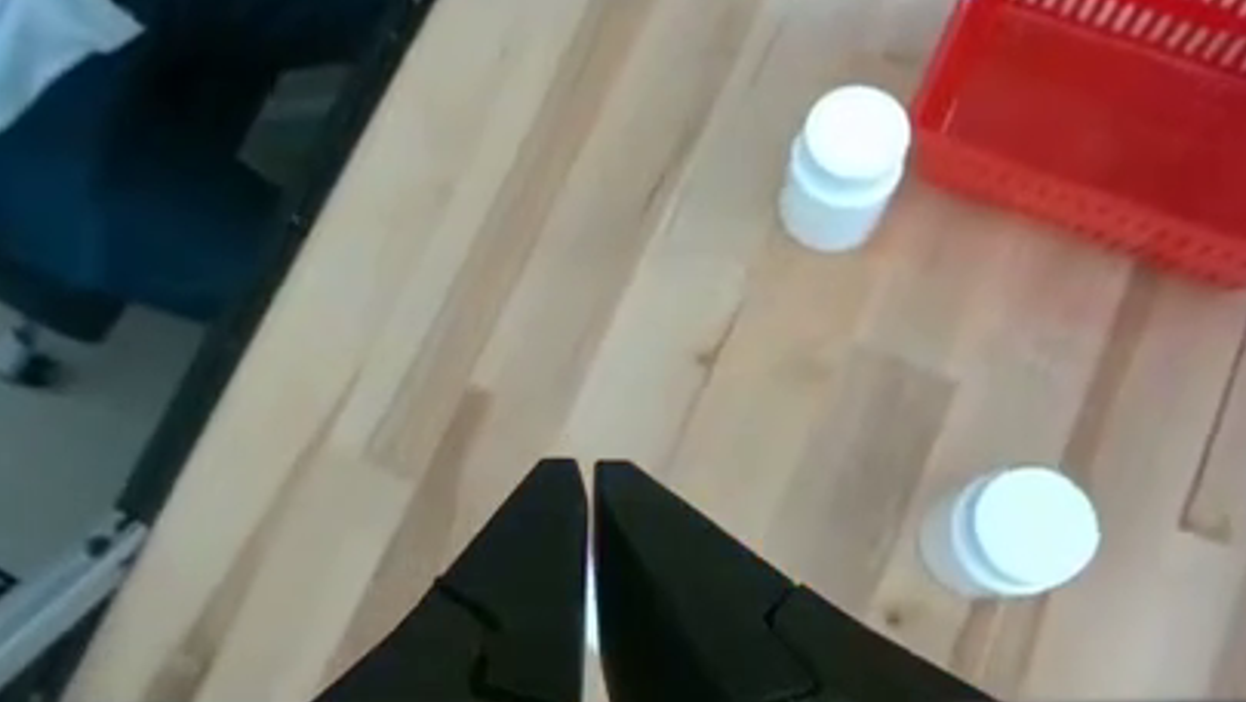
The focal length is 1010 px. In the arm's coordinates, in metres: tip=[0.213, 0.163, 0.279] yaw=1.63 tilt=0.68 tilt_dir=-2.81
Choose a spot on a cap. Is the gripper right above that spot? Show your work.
Cap: at (1032, 521)
Where the gripper would land: (704, 609)
Gap right in the image ≈ 0.107 m
Gap up in the image ≈ 0.025 m
Image right, in the arm's axes = (cos(yaw), sin(yaw)) = (cos(1.63), sin(1.63)) = (-0.059, 0.998)
Image up, in the arm's axes = (-sin(yaw), cos(yaw)) = (-0.998, -0.059)
Move = gap right · image right + gap up · image up = 0.107 · (-0.059, 0.998) + 0.025 · (-0.998, -0.059) = (-0.031, 0.105) m
Target = tip + move = (0.213, 0.163) + (-0.031, 0.105) = (0.182, 0.268) m
Length of the move = √((-0.031)² + 0.105²) = 0.109 m
Lined up (within 0.02 m)? 0.109 ≥ 0.02, so no
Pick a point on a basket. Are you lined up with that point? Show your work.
Basket: at (1176, 90)
Where the gripper would land: (704, 609)
Gap right in the image ≈ 0.198 m
Gap up in the image ≈ 0.201 m
Image right, in the arm's axes = (cos(yaw), sin(yaw)) = (cos(1.63), sin(1.63)) = (-0.059, 0.998)
Image up, in the arm's axes = (-sin(yaw), cos(yaw)) = (-0.998, -0.059)
Move = gap right · image right + gap up · image up = 0.198 · (-0.059, 0.998) + 0.201 · (-0.998, -0.059) = (-0.212, 0.186) m
Target = tip + move = (0.213, 0.163) + (-0.212, 0.186) = (0.001, 0.349) m
Length of the move = √((-0.212)² + 0.186²) = 0.282 m
Lined up (within 0.02 m)? 0.282 ≥ 0.02, so no
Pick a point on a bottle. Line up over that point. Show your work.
Bottle: at (847, 152)
Where the gripper would land: (704, 609)
Gap right in the image ≈ 0.059 m
Gap up in the image ≈ 0.152 m
Image right, in the arm's axes = (cos(yaw), sin(yaw)) = (cos(1.63), sin(1.63)) = (-0.059, 0.998)
Image up, in the arm's axes = (-sin(yaw), cos(yaw)) = (-0.998, -0.059)
Move = gap right · image right + gap up · image up = 0.059 · (-0.059, 0.998) + 0.152 · (-0.998, -0.059) = (-0.155, 0.050) m
Target = tip + move = (0.213, 0.163) + (-0.155, 0.050) = (0.058, 0.213) m
Length of the move = √((-0.155)² + 0.050²) = 0.163 m
Lined up already (within 0.02 m)? 0.163 ≥ 0.02, so no
